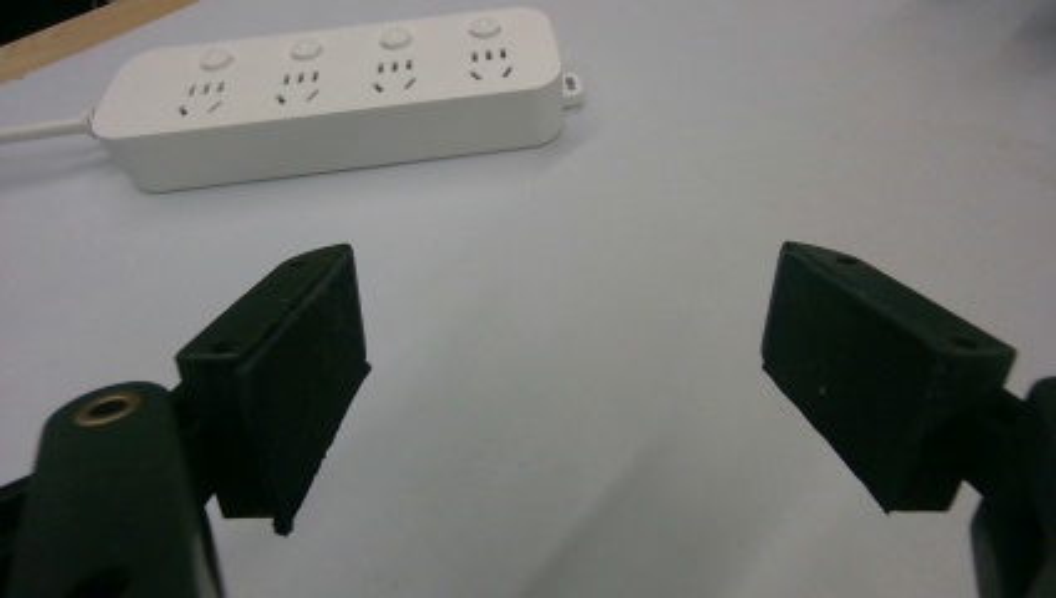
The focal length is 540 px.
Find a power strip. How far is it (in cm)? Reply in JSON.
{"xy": [332, 95], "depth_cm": 23.0}
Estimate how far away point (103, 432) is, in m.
0.064
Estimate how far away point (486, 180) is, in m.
0.243
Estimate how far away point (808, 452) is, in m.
0.166
